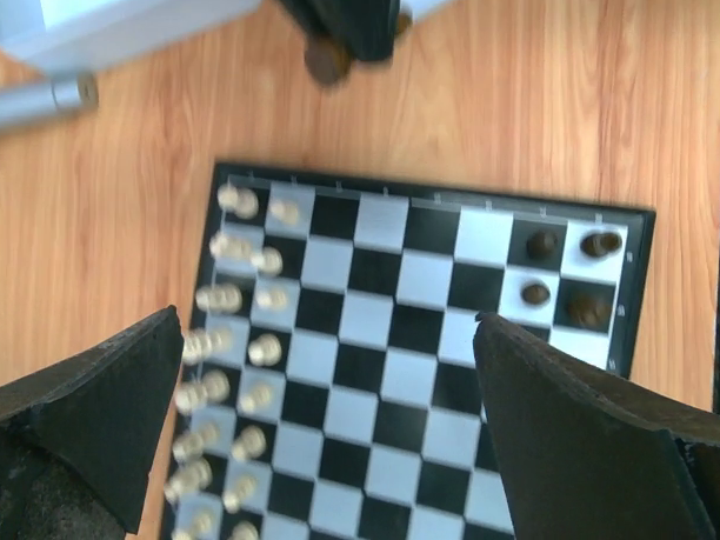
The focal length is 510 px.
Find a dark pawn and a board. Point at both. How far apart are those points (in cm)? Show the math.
Dark pawn: at (602, 242), depth ≈ 29.5 cm
Board: at (412, 257), depth ≈ 32.5 cm
Difference across the image ≈ 10.7 cm
Depth difference = 32.5 - 29.5 = 3.0 cm
Total distance = sqrt(difference across the image^2 + depth difference^2) = sqrt(10.7^2 + 3.0^2) = 11.1 cm
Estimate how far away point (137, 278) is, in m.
0.392
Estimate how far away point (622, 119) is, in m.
0.312
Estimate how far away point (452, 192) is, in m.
0.321
